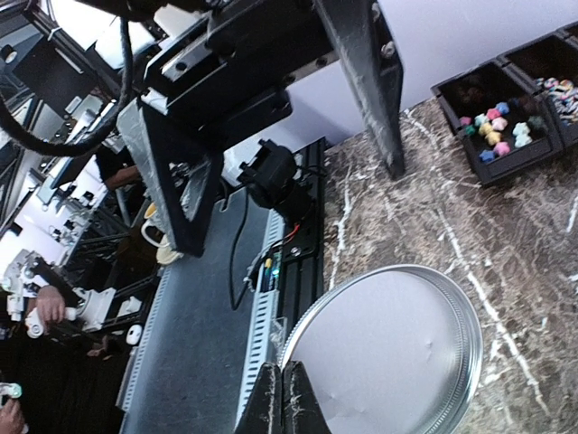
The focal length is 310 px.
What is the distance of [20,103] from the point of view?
2.231 meters

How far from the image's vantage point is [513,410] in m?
0.181

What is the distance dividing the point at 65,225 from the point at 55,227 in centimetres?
17.2

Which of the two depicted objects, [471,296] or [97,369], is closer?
[471,296]

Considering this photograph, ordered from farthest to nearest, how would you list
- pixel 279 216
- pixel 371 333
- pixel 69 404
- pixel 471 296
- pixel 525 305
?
pixel 69 404, pixel 279 216, pixel 471 296, pixel 525 305, pixel 371 333

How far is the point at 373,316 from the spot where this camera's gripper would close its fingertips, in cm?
3.9

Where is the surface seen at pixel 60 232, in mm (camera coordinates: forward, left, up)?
(2878, 2479, -171)

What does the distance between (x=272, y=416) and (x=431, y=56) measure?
24.74 inches

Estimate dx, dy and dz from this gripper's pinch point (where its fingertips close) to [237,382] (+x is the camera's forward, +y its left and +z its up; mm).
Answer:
(310, 62, -186)

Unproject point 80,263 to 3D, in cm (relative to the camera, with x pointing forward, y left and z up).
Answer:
(292.0, 221.1, -50.8)

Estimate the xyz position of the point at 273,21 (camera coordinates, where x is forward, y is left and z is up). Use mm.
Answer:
(111, 3, 82)

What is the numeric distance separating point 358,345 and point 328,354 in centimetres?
1.2

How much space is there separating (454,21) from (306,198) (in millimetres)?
443

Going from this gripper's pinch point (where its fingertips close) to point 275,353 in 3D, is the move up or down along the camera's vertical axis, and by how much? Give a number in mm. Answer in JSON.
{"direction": "down", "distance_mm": 134}

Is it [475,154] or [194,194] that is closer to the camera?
[194,194]

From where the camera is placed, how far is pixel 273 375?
8.1cm

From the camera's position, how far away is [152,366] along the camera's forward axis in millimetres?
562

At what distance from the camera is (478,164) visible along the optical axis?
306 mm

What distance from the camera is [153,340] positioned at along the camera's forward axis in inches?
24.32

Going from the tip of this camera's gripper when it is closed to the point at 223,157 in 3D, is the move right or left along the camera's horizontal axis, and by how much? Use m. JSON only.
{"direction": "left", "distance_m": 0.033}

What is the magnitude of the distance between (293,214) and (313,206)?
4.0 cm

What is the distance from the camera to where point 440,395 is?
0.366 feet

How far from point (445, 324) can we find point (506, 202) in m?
0.285

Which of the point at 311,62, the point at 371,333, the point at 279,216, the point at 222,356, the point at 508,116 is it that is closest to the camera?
the point at 371,333

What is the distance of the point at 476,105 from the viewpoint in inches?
15.59

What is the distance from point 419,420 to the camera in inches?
4.18

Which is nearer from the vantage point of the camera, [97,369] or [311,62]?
[311,62]
